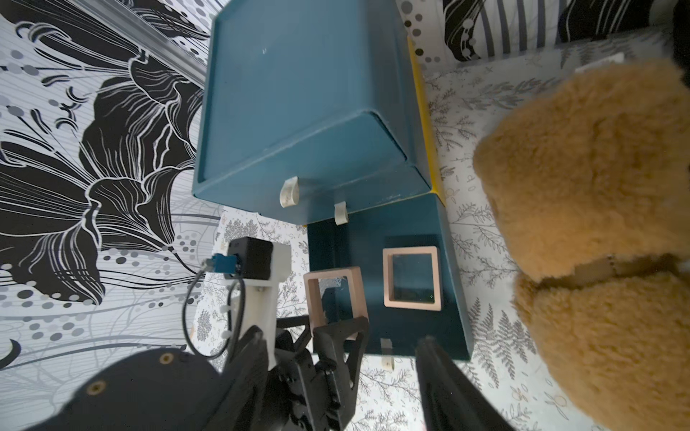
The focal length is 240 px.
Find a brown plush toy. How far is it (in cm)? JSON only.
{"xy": [580, 163], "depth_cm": 15.1}
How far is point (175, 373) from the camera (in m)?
0.106
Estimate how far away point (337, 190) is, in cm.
23.5
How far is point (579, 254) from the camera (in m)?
0.164
